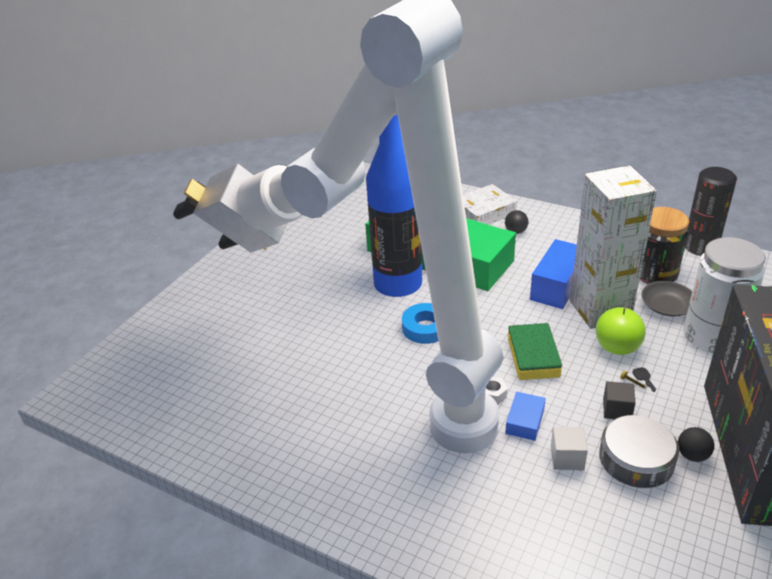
The box at x=611, y=242 length? Answer: 7.9 inches.
Do you know how wide the box at x=611, y=242 is? Answer: 3.5 inches.
Compute the norm of the vector from the jar at x=717, y=284 to the box at x=611, y=242. Answer: 5.5 inches.
Give the depth of the jar at x=717, y=284 relative to the camera. Answer: 37.6 inches.
depth from camera for the box at x=611, y=242 Answer: 38.7 inches.
